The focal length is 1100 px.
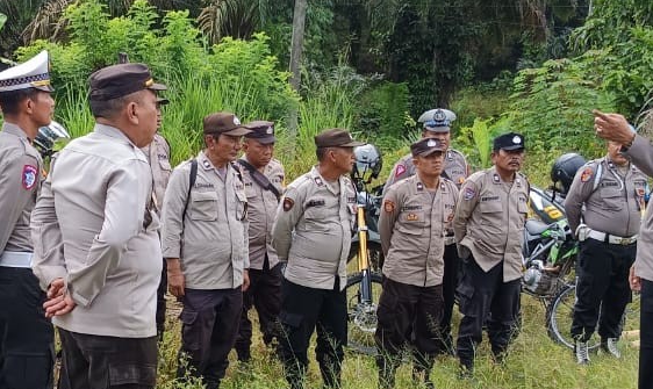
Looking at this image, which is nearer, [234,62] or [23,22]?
[234,62]

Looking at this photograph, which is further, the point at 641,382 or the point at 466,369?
the point at 466,369

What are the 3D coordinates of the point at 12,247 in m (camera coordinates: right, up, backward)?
(-1.35, -0.23, -4.65)

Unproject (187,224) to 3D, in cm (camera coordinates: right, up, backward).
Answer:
(-82, -18, -646)

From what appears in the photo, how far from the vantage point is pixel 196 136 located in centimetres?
1262

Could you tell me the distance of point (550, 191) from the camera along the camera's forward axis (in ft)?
35.3

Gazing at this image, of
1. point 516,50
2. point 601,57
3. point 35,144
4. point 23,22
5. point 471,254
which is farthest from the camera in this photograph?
point 516,50

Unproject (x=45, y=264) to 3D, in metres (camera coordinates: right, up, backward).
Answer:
(-1.12, -0.28, -4.30)

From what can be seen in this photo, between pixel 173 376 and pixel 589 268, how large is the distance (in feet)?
11.3

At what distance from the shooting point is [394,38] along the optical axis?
2929cm

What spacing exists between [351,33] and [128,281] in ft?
82.1

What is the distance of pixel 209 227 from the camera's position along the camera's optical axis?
6404 millimetres

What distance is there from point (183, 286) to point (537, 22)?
24018mm

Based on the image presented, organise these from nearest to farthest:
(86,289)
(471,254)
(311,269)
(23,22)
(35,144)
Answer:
1. (86,289)
2. (35,144)
3. (311,269)
4. (471,254)
5. (23,22)

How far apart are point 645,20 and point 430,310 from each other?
1129 cm

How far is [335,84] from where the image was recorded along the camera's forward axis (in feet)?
65.7

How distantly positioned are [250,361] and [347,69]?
17.7 meters

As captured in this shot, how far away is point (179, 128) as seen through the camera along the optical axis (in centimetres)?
1248

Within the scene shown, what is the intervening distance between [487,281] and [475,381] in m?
0.84

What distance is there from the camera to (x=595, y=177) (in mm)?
8411

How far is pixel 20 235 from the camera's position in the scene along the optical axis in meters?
4.66

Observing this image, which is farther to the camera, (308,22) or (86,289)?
(308,22)

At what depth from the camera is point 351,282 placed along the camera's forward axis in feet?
30.0
